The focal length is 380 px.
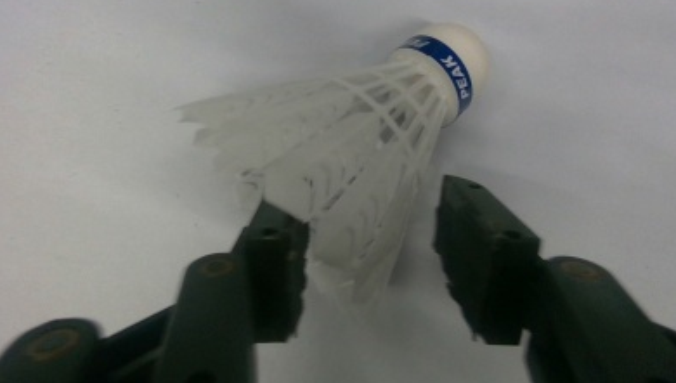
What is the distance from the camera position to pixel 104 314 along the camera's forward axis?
116 mm

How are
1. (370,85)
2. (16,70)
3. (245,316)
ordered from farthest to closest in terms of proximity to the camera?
(16,70) → (370,85) → (245,316)

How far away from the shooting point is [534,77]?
0.395 ft

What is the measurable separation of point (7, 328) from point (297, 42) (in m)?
0.125

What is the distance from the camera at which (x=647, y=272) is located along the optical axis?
0.126 m

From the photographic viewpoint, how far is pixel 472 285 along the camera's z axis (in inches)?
3.09

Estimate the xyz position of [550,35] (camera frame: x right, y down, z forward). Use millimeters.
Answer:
(68, -50, 120)

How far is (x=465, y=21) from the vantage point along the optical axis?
4.64 inches

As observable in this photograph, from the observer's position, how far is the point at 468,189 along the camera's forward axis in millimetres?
90

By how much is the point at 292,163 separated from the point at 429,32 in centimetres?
4.5

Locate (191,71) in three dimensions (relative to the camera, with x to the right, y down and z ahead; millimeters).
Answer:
(-45, -37, 114)

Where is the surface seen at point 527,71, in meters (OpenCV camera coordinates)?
(0.061, -0.038, 0.120)

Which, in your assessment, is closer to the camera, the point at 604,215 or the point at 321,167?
the point at 321,167

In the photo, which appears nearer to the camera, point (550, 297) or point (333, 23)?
point (550, 297)

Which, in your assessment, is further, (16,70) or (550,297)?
(16,70)

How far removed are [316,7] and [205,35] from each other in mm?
35

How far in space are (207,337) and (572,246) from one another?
120mm

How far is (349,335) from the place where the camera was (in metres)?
0.121

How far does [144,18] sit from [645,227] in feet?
0.572

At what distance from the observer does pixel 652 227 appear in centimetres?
12.6

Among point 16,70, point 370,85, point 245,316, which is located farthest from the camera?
point 16,70

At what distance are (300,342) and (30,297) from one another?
0.084m

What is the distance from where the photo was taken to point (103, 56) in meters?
0.112
